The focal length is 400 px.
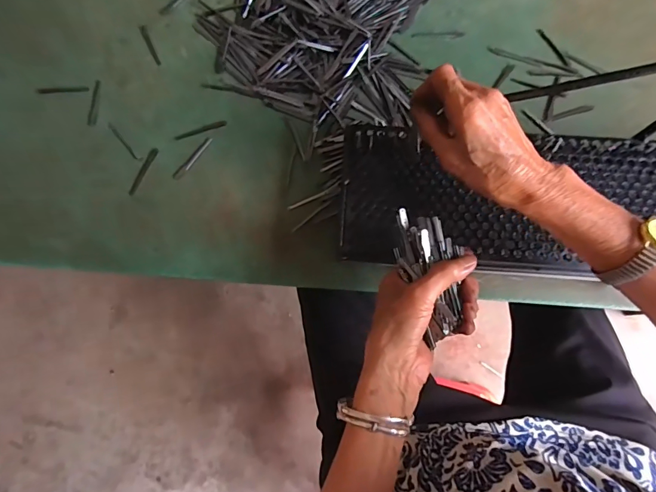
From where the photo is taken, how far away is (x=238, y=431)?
973 mm

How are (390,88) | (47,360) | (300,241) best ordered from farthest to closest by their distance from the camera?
(47,360) → (390,88) → (300,241)

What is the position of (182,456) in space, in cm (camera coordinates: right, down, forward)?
(-35.1, 50.9, 95.8)

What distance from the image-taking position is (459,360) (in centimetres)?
99.1

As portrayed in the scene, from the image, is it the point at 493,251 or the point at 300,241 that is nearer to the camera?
the point at 493,251

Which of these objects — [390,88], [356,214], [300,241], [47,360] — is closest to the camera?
[356,214]

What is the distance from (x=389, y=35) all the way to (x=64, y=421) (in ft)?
3.566

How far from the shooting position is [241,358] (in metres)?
1.010

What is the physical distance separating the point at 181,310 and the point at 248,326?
18.1cm

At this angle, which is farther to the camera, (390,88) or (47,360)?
(47,360)

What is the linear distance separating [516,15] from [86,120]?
579 millimetres

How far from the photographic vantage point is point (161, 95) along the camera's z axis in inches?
20.30

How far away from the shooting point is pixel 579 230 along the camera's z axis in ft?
1.020

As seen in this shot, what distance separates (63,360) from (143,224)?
72.9cm

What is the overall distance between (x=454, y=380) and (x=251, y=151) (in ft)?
2.545

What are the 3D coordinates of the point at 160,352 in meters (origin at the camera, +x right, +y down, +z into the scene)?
(-0.424, 0.270, 1.003)

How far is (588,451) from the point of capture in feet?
1.406

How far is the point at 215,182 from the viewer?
0.486m

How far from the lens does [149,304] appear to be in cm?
102.0

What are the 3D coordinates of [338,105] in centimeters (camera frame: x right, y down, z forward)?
(1.3, -17.7, 49.8)

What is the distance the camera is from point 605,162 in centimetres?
41.2

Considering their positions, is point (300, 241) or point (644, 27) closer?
point (300, 241)

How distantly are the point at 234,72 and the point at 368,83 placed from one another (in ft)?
0.577
